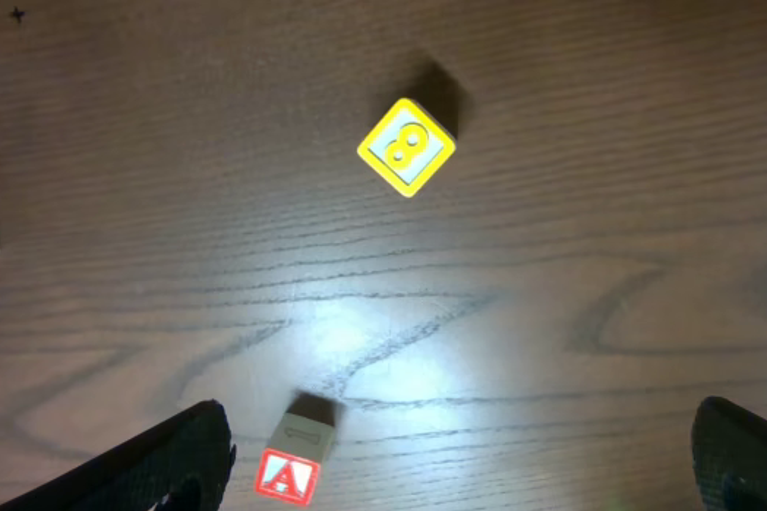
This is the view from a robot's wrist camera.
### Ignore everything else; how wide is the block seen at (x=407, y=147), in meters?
0.029

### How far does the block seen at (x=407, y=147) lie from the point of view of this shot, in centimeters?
19.1

